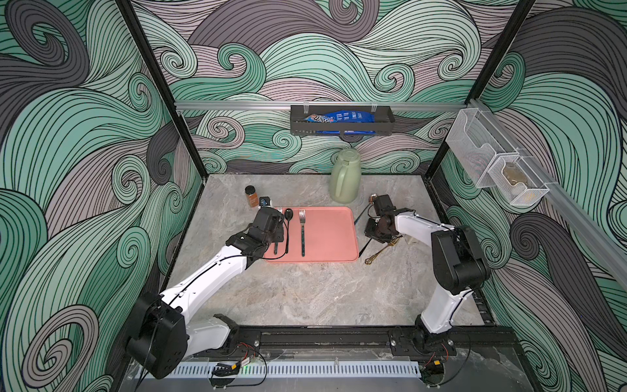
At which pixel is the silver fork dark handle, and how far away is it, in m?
(302, 212), 1.058 m
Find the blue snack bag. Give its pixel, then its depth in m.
(340, 116), 0.945 m
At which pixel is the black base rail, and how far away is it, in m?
(275, 343), 0.759 m
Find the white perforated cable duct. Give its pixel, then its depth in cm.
(185, 368), 70.8 cm
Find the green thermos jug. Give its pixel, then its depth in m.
(345, 174), 0.949 m
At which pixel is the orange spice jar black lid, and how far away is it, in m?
(250, 189), 1.040 m
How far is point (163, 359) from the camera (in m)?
0.396
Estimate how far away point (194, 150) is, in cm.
113.1
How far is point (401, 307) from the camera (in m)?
0.824
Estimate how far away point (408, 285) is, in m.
0.873
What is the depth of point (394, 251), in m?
0.963
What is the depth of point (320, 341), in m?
0.760
